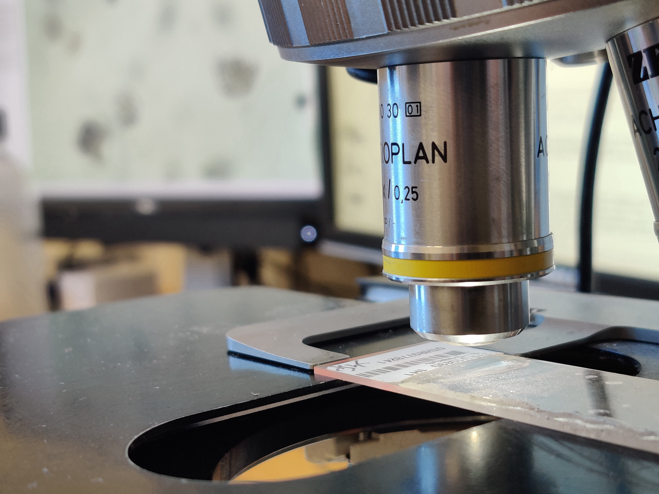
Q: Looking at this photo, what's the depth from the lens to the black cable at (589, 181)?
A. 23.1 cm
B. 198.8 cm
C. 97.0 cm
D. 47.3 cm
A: A. 23.1 cm
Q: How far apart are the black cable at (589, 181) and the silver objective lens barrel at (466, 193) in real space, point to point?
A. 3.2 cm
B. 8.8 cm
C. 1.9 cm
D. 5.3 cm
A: B. 8.8 cm
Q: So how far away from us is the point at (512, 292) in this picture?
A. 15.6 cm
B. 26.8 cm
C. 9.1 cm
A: A. 15.6 cm
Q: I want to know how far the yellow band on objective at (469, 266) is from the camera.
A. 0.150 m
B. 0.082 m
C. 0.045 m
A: A. 0.150 m
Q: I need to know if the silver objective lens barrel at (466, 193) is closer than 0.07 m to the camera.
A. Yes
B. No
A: B. No
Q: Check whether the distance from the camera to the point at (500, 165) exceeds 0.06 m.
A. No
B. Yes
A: B. Yes
